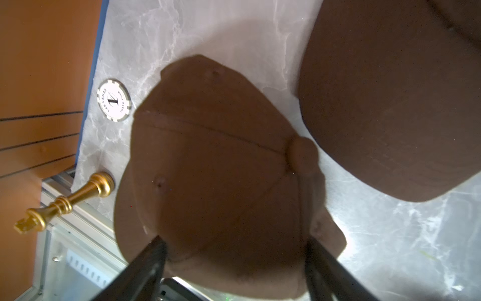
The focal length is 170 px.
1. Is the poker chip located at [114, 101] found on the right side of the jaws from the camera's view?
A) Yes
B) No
B)
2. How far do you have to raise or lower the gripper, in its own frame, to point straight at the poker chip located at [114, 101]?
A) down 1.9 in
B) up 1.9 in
B)
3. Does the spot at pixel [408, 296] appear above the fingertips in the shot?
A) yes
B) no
B)
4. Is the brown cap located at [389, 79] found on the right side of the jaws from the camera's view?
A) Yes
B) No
A)
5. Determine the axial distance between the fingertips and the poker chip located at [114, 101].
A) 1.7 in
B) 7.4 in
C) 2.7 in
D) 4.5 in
D)
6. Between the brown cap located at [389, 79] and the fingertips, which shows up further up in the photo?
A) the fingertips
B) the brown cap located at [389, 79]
B)
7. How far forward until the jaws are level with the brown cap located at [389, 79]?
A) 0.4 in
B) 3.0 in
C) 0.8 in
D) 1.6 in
D)
